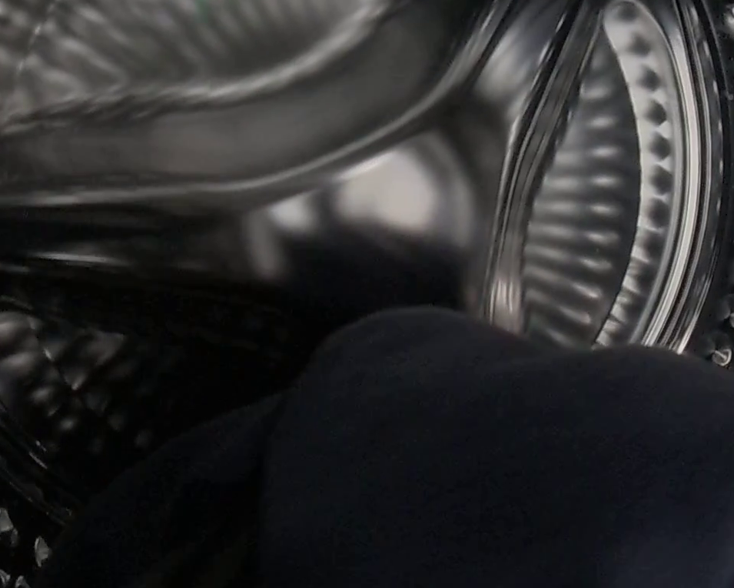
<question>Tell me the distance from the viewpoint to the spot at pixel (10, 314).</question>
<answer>15.0 cm</answer>
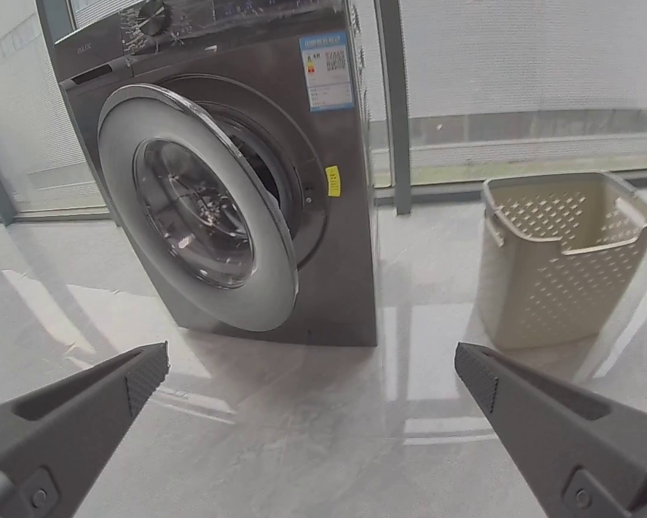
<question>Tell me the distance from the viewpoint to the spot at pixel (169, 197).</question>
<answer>60.7 cm</answer>
